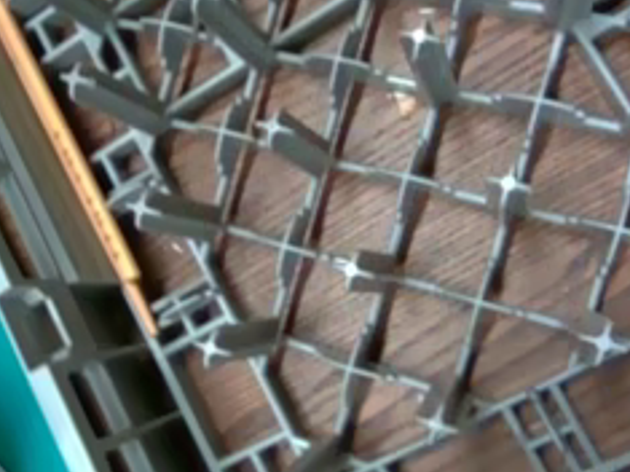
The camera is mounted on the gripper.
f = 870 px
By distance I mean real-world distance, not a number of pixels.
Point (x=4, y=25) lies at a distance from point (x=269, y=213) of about 0.145 m.
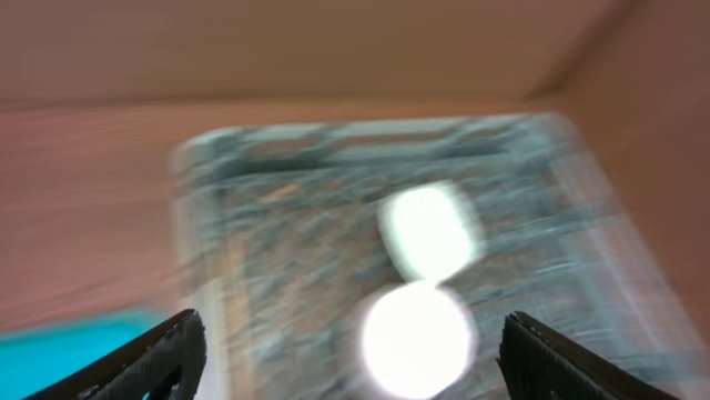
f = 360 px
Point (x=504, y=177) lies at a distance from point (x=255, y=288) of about 0.371 m.
